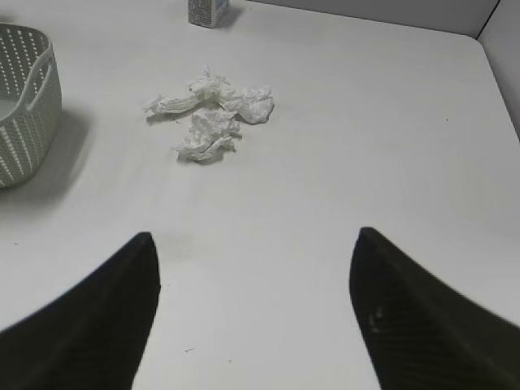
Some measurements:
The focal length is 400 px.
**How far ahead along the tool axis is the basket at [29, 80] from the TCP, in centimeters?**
24.3

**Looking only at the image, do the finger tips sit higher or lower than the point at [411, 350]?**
higher

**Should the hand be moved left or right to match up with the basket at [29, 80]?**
left

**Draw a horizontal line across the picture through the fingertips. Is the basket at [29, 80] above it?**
yes

